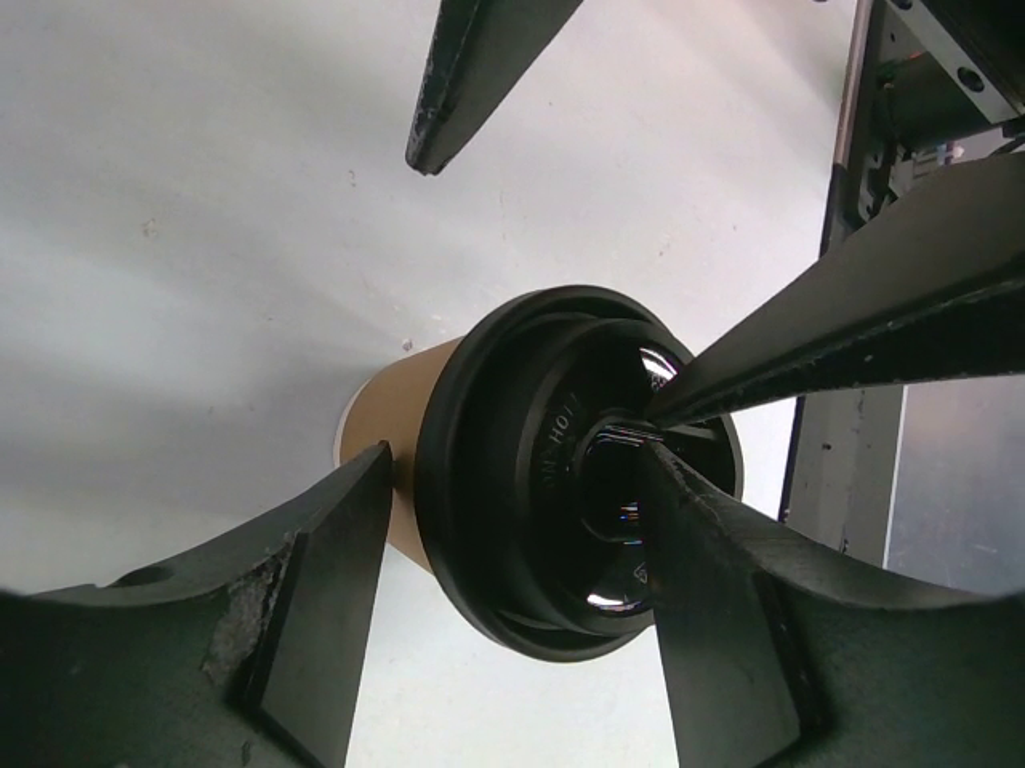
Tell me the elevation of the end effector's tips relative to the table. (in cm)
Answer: approx. 7.7cm
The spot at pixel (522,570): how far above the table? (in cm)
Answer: approx. 10.5cm
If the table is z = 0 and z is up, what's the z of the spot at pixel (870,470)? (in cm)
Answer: approx. 0.0cm
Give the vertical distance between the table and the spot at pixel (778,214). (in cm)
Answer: approx. 0.0cm
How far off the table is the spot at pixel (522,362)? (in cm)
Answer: approx. 9.7cm
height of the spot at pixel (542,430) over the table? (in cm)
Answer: approx. 10.4cm
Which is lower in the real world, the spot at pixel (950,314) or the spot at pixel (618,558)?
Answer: the spot at pixel (618,558)
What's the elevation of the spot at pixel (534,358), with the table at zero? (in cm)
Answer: approx. 9.9cm
